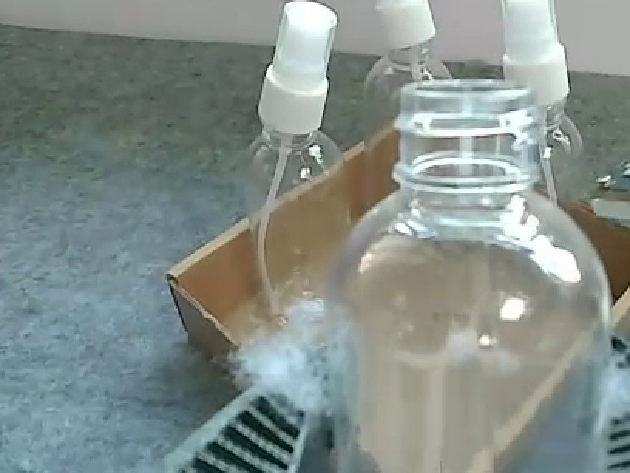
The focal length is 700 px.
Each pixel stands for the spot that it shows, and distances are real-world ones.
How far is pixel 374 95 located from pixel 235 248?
0.293 feet

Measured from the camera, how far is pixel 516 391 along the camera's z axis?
101mm

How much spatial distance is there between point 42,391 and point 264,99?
164mm

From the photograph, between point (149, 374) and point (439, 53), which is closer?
point (149, 374)

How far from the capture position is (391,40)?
282 mm

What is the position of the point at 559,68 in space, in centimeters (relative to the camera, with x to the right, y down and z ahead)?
(8.6, -5.9, 23.9)

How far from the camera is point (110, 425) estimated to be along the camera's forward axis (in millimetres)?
294

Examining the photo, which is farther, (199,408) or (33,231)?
(33,231)

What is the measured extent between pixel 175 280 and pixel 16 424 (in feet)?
0.286

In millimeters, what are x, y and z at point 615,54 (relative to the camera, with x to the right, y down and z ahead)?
(194, -118, 439)

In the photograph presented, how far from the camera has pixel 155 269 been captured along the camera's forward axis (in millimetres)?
356

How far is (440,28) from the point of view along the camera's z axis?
463 millimetres

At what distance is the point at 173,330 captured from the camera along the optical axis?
327 millimetres

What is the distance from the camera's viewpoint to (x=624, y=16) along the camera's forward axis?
1.382 feet

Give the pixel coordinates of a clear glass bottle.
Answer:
(468, 282)

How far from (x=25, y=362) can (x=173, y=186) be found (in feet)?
0.413

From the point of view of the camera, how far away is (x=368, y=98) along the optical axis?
0.303 metres

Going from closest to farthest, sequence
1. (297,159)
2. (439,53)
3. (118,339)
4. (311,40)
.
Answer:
(311,40)
(297,159)
(118,339)
(439,53)
